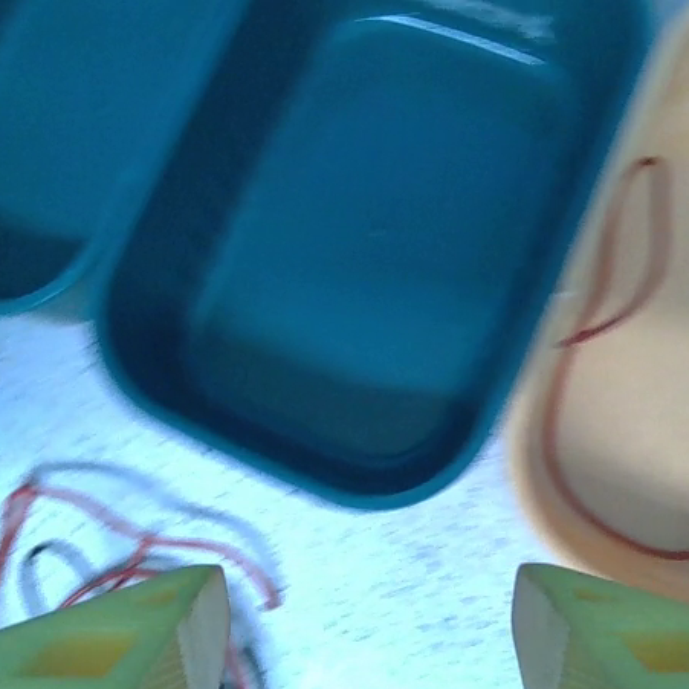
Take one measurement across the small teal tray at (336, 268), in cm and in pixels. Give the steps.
True size ≈ 16.0 cm
Edge pixels: (182, 124), (556, 278)
Apparent size = √((556 - 182)² + (278 - 124)²) = 404 px
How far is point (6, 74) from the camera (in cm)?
32.1
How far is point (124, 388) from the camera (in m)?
0.223
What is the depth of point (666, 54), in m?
0.222
